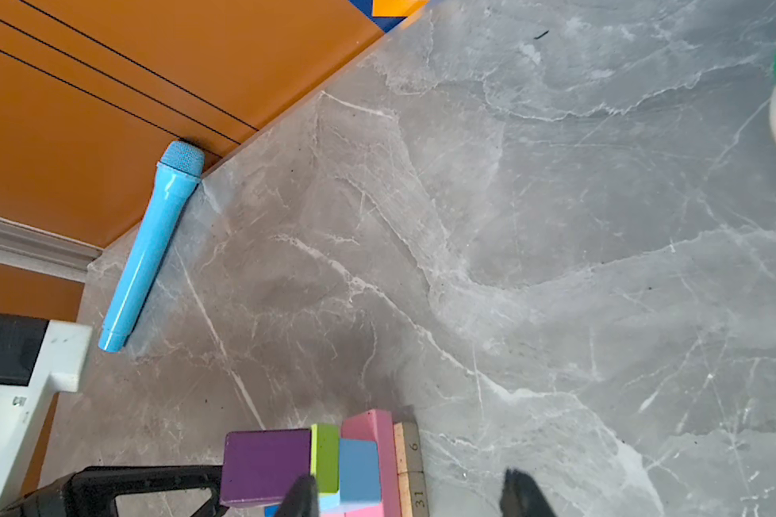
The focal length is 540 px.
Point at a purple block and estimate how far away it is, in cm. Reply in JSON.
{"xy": [266, 457], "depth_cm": 26.1}
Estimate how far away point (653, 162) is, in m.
0.275
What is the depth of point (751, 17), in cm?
26.6
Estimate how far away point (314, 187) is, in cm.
47.0
